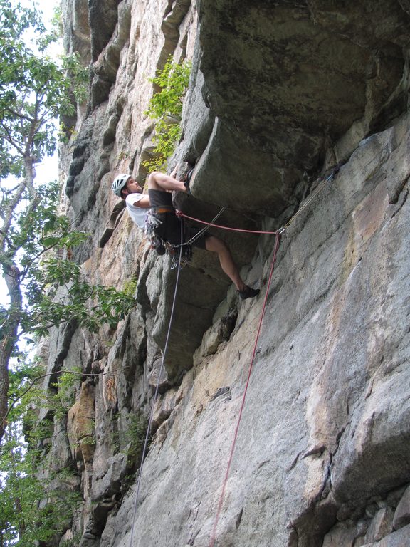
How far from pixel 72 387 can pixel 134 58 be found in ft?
23.1

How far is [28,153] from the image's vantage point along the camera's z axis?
16.9 m

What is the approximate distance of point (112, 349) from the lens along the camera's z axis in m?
10.9

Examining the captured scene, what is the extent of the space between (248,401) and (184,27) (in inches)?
272

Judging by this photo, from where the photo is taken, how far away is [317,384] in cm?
443

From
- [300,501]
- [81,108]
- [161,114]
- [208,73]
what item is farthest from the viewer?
[81,108]

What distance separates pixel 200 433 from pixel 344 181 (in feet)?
9.87

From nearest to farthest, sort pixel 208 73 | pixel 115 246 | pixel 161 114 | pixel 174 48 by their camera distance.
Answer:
pixel 208 73 < pixel 161 114 < pixel 174 48 < pixel 115 246

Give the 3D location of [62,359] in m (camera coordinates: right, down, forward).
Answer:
(-3.19, 1.93, 14.20)

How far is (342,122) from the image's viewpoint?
520cm

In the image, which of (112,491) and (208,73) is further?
(112,491)

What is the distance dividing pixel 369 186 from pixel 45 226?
9069 mm

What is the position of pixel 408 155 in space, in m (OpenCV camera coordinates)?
(1.39, -0.81, 4.33)

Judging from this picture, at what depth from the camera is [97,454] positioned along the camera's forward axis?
10617mm

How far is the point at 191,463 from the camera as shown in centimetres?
637

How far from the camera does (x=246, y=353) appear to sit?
6254 millimetres

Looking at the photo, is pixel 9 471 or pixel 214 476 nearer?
pixel 214 476

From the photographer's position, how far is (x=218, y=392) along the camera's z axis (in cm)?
653

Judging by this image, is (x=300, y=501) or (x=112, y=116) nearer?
(x=300, y=501)

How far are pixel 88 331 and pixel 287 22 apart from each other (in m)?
9.34

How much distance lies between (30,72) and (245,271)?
10.9 meters

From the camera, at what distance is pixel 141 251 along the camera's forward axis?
1070 cm

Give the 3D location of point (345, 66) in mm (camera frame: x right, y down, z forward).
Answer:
(1058, -1556, 4762)
